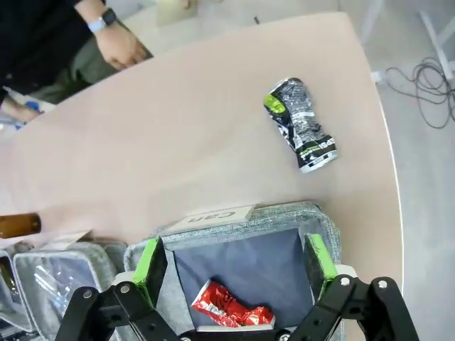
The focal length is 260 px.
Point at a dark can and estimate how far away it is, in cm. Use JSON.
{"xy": [300, 124], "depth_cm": 32.1}
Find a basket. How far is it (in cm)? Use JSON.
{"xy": [284, 214], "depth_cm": 29.1}
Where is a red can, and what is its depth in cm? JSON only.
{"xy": [231, 309], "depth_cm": 34.4}
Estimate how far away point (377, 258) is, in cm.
32.5
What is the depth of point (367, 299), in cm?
8.9
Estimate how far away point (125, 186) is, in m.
0.439
